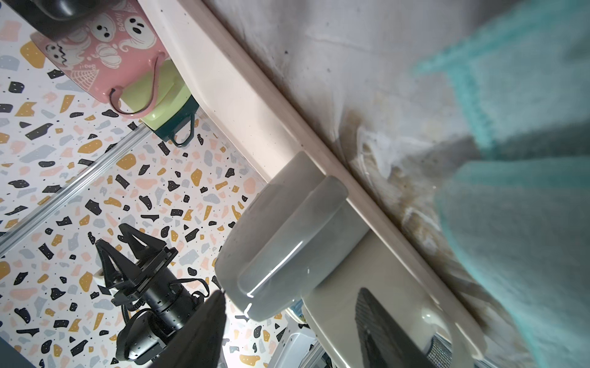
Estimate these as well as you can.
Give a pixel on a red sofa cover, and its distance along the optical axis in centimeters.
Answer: I can't answer that: there isn't a red sofa cover in the photo.
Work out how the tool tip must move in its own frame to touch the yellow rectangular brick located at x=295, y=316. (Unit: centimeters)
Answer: There isn't a yellow rectangular brick in this view.
Locate the grey mug and estimate the distance from the camera (centimeters).
Answer: x=287, y=235, 11.0 centimeters
